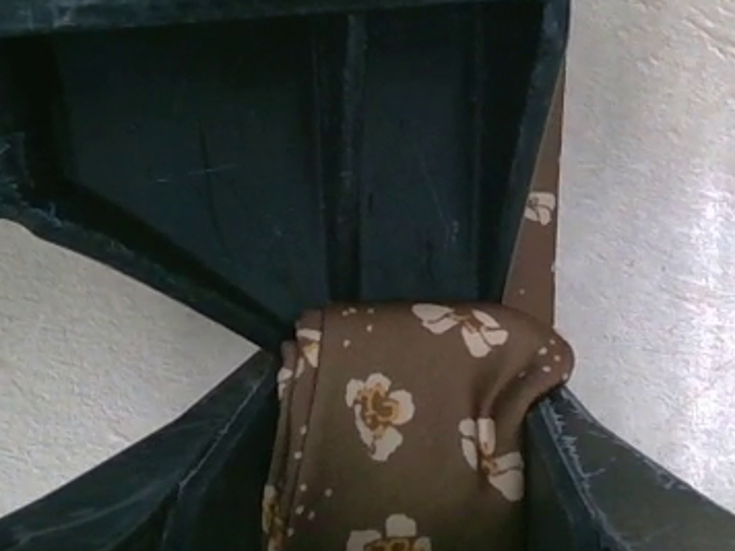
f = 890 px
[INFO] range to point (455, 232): 12.0 cm
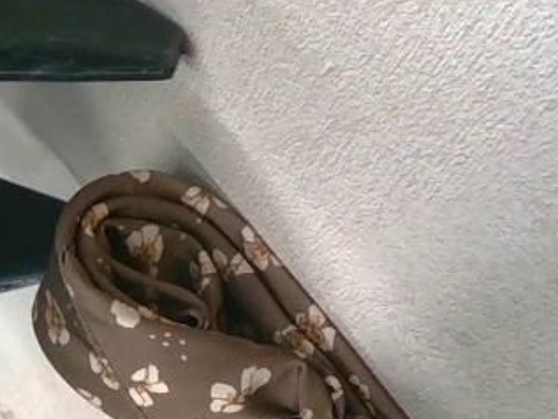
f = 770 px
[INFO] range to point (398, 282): 13.2 cm
